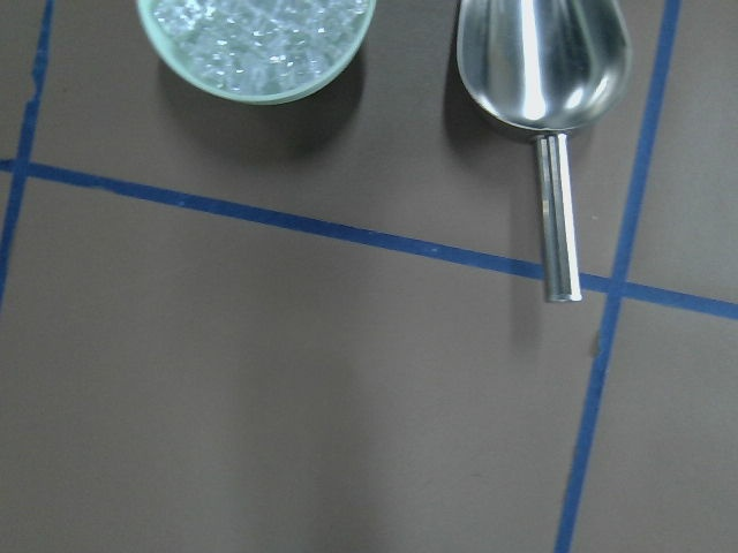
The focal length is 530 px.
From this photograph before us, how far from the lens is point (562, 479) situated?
0.345 meters

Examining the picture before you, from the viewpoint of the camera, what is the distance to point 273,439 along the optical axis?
1.159ft

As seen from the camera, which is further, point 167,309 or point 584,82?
point 167,309

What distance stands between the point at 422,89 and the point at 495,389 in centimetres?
20.2

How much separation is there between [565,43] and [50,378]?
396 mm

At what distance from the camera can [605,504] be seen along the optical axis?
13.55 inches

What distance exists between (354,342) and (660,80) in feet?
0.851

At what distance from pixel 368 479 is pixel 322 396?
0.204ft

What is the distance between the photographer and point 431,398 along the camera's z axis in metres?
0.348

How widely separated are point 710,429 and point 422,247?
0.717 ft

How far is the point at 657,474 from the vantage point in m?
0.343

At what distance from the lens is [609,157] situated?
1.123ft

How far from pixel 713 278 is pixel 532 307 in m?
0.116

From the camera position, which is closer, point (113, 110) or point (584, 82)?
point (584, 82)

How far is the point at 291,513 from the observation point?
1.159ft

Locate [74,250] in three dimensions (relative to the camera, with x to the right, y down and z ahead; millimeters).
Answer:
(-199, -16, 358)

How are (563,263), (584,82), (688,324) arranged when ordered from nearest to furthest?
(563,263), (584,82), (688,324)

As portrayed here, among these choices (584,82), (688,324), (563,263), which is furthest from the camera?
(688,324)

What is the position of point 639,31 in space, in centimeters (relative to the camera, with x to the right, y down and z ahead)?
(17.2, -15.6, 34.1)

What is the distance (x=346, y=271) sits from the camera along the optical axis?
35.0 cm

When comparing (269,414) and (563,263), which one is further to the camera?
(269,414)

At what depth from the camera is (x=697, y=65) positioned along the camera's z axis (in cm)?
33.9

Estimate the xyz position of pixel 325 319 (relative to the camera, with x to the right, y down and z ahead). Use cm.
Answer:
(-2.9, 3.0, 35.1)
